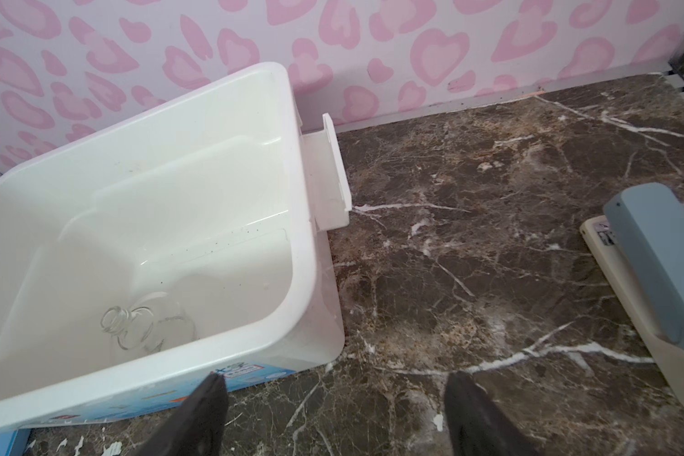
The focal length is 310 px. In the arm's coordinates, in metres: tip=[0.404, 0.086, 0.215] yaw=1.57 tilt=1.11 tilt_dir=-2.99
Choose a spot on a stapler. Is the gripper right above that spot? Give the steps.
Stapler: pixel (646, 211)
Spot straight below the gripper: (402, 425)
Error right in the picture ≈ 0.202 m
Error up in the picture ≈ 0.118 m
Picture right, in the arm's axes = (cos(yaw), sin(yaw)) = (cos(1.57), sin(1.57)) = (0.001, 1.000)
Picture up, in the arm's axes = (-sin(yaw), cos(yaw)) = (-1.000, 0.001)
Move = error right × picture right + error up × picture up = 0.202 × (0.001, 1.000) + 0.118 × (-1.000, 0.001) = (-0.118, 0.202) m
Target = tip + move = (0.404, 0.086) + (-0.118, 0.202) = (0.286, 0.288) m
Distance to move = √((-0.118)² + 0.202²) = 0.234 m
Lined up (within 0.02 m)? 0.234 ≥ 0.02, so no
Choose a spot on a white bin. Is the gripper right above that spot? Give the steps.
White bin: pixel (195, 201)
Spot straight below the gripper: (402, 425)
Error right in the picture ≈ -0.214 m
Error up in the picture ≈ 0.218 m
Picture right, in the arm's axes = (cos(yaw), sin(yaw)) = (cos(1.57), sin(1.57)) = (0.001, 1.000)
Picture up, in the arm's axes = (-sin(yaw), cos(yaw)) = (-1.000, 0.001)
Move = error right × picture right + error up × picture up = -0.214 × (0.001, 1.000) + 0.218 × (-1.000, 0.001) = (-0.218, -0.214) m
Target = tip + move = (0.404, 0.086) + (-0.218, -0.214) = (0.186, -0.128) m
Distance to move = √((-0.218)² + (-0.214)²) = 0.305 m
Lined up (within 0.02 m)? 0.305 ≥ 0.02, so no
